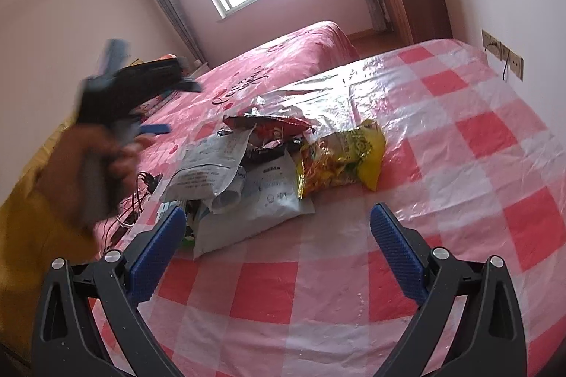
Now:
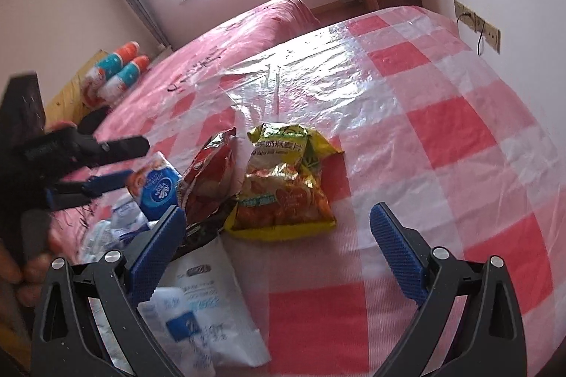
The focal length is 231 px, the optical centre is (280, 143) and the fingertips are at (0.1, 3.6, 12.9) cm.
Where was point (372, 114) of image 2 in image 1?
[430, 123]
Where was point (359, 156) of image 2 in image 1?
[424, 151]
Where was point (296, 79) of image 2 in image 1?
[363, 96]
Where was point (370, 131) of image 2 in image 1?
[430, 135]
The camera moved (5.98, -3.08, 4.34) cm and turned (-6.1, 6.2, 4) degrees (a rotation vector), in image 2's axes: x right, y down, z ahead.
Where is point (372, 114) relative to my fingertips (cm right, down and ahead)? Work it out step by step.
In image 1: (430, 123)
Lens distortion: too large to triangulate
Depth ≈ 17.7 cm
Right of the camera ≈ 7.6 cm
Down from the camera ≈ -2.4 cm
Offset = (right, down, depth) - fingertips = (7.6, -2.4, 17.7) - (0.1, 3.6, 12.9) = (7.5, -6.0, 4.8) cm
Between the fingers? no
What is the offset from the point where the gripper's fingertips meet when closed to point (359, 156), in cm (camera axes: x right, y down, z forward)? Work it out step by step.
In image 1: (424, 151)
Lens distortion: noticeable, but triangulation still works here
Corrected for the turn = (424, 151) rotated by (6.1, -6.2, -4) degrees = (391, 118)
Parallax in y = 118 - 156 = -38 px
Pixels from centre = 118 - 143 = -25 px
Depth = (focal length × move down - pixels from centre × move ahead) / parallax = (231 × (-3.08) - (-25) × 4.34) / (-38) = (-711.48 - (-108.5)) / (-38) = -602.98 / (-38) = 15.9 cm
Right of the camera ≈ 5.7 cm
Down from the camera ≈ 0.9 cm
Offset = (right, down, depth) - fingertips = (5.7, 0.9, 15.9) - (0.1, 3.6, 12.9) = (5.6, -2.7, 3.0) cm
Between the fingers? no
